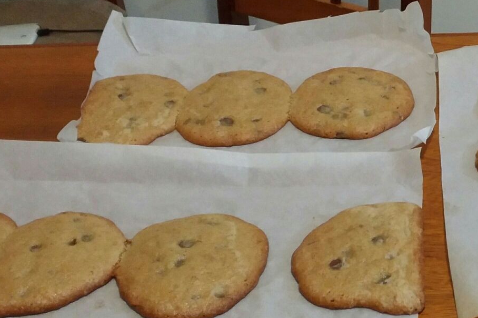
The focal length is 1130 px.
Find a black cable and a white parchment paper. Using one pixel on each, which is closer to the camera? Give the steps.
Black cable: pixel (60, 30), depth ≈ 154.9 cm
White parchment paper: pixel (284, 62), depth ≈ 121.0 cm
Compare the depths: 121.0 < 154.9
Answer: white parchment paper
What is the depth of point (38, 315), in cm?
101.8
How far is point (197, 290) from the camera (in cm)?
99.5
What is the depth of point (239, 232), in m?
1.03
